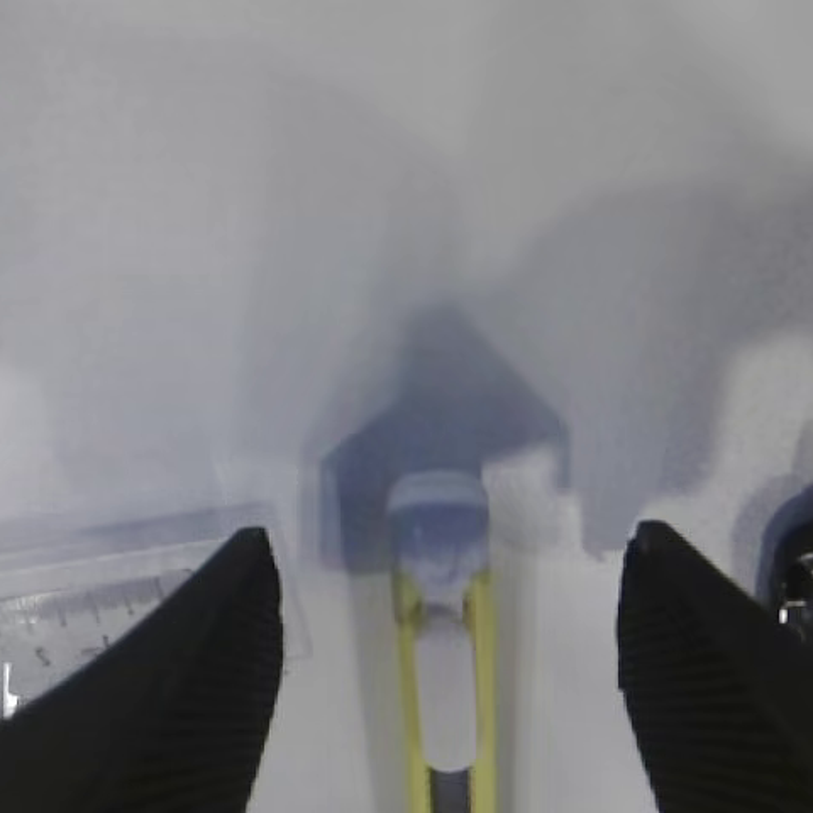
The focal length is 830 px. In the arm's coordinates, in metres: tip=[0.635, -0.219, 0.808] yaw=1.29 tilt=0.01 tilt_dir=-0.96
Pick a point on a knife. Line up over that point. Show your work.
Knife: at (446, 680)
Where the gripper would land: (443, 549)
Gap right in the image: about 0.001 m
Gap up in the image: about -0.021 m
Image right, in the arm's axes = (cos(yaw), sin(yaw)) = (cos(1.29), sin(1.29)) = (0.277, 0.961)
Image up, in the arm's axes = (-sin(yaw), cos(yaw)) = (-0.961, 0.277)
Move = gap right * image right + gap up * image up = 0.001 * (0.277, 0.961) + (-0.021) * (-0.961, 0.277) = (0.020, -0.005) m
New position = tip + move = (0.635, -0.219) + (0.020, -0.005) = (0.655, -0.224) m
Distance to move = sqrt(0.020^2 + (-0.005)^2) = 0.021 m
Lined up before moving (within 0.02 m)? 0.021 >= 0.02, so no
